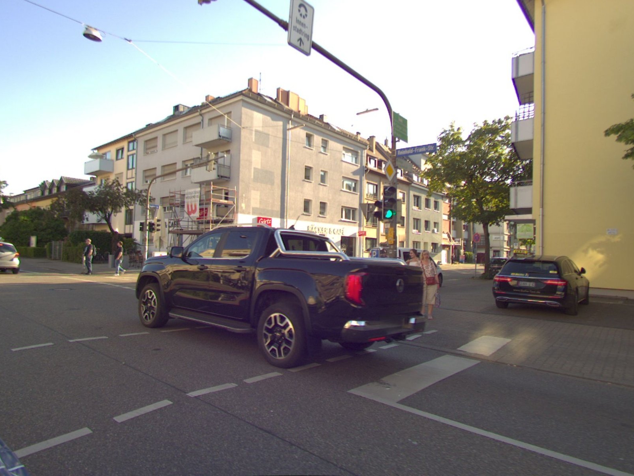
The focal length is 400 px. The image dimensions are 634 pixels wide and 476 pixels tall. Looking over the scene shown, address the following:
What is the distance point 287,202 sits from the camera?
105 feet

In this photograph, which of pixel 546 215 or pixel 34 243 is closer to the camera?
pixel 546 215

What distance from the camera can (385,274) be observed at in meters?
4.05

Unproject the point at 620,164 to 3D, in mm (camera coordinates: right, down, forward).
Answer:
(10859, -2565, 14769)

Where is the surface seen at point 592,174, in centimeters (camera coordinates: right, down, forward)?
(1022, -228, 1525)

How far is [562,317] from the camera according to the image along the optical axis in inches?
383

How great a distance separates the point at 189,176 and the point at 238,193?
21.8ft

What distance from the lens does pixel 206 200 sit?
26.5 meters

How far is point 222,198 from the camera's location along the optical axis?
29.5 meters

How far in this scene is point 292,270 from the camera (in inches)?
191

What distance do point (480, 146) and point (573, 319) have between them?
637 inches

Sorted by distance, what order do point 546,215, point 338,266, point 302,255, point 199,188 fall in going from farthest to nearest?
point 199,188, point 546,215, point 302,255, point 338,266

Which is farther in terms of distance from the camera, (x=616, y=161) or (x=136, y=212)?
(x=136, y=212)

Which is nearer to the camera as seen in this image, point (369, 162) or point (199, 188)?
point (199, 188)

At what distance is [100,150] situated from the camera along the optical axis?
44043 mm

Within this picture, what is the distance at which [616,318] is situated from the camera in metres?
9.63

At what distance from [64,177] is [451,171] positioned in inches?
2061

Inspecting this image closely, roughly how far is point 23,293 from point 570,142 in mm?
19278

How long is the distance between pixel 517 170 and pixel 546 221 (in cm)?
1197

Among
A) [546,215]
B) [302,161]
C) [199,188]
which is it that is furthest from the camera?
[302,161]

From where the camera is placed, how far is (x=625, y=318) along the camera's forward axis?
9.73 meters

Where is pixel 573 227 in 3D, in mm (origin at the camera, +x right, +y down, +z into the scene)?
(9729, -368, 15562)

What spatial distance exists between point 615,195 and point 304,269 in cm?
1500
